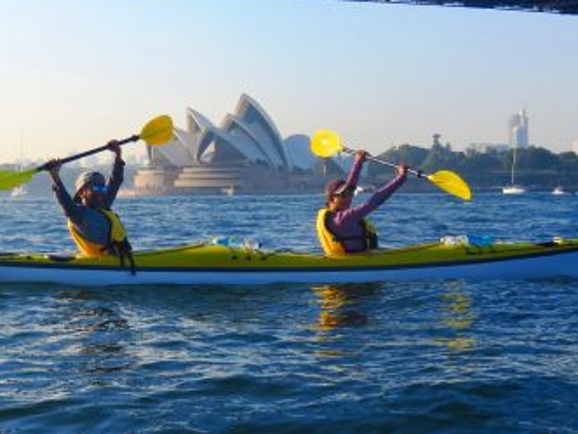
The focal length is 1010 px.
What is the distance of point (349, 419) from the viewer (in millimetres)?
5644

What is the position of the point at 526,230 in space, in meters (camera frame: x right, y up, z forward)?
(6.01, -0.35, 26.00)

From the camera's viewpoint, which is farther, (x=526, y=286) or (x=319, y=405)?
(x=526, y=286)

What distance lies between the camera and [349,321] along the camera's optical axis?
30.3ft

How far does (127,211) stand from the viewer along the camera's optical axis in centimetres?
5225

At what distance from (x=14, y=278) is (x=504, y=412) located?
6979mm

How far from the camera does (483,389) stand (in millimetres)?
6343

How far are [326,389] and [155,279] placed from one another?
518cm

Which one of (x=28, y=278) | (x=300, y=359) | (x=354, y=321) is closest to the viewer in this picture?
(x=300, y=359)

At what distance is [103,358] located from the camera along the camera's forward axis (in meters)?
7.59

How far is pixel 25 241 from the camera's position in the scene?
75.1ft

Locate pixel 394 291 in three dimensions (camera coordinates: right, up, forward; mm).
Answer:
(1146, -814, 11160)

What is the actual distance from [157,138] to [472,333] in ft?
19.9

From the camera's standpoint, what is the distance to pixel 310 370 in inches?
276

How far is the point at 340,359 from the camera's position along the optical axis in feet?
24.3

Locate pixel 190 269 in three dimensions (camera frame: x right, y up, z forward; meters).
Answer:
(-1.10, -0.58, 11.29)

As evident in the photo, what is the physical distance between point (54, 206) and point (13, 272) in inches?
2042

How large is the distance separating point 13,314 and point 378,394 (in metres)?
4.85

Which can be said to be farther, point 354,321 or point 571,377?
point 354,321

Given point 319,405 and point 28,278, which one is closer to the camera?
point 319,405

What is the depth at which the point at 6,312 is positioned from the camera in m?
9.92

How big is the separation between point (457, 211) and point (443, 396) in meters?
36.2

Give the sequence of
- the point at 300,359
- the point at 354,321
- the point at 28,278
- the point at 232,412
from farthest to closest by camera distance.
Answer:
the point at 28,278, the point at 354,321, the point at 300,359, the point at 232,412
